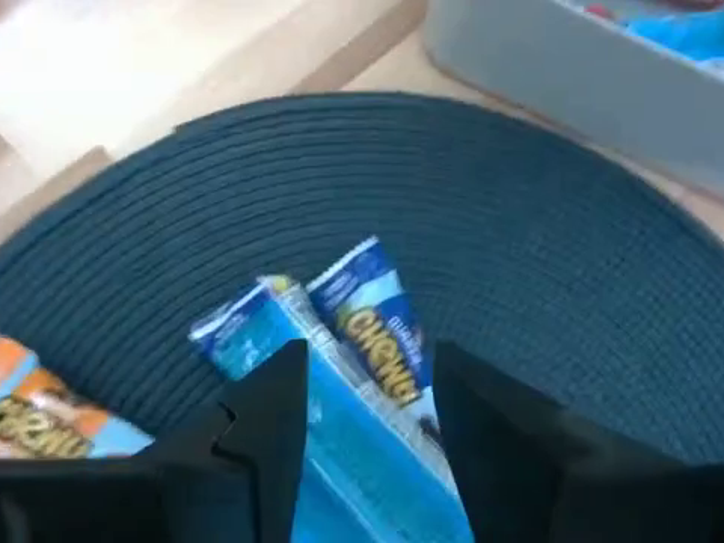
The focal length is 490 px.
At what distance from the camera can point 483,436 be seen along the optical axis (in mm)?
81

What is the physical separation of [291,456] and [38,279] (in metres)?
0.138

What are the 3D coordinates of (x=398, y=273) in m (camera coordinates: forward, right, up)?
(0.191, 0.014, -0.001)

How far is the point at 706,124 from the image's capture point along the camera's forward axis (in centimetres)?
18.9

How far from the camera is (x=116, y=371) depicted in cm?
16.3

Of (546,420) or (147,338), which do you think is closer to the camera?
(546,420)

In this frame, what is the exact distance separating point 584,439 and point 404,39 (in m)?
0.204

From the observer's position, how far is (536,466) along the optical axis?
0.215 feet

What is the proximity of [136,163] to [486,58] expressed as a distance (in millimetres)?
146

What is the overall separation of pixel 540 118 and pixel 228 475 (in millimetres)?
218

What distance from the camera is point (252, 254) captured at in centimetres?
18.3

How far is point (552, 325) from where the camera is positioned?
19.7 cm

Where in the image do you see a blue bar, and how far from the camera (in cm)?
[368, 347], 15.8 cm

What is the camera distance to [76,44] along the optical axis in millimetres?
196

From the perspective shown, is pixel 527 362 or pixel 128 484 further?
pixel 527 362

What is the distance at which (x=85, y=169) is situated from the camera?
18.2 centimetres

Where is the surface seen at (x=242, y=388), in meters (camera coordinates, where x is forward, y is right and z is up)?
(0.078, -0.020, -0.019)
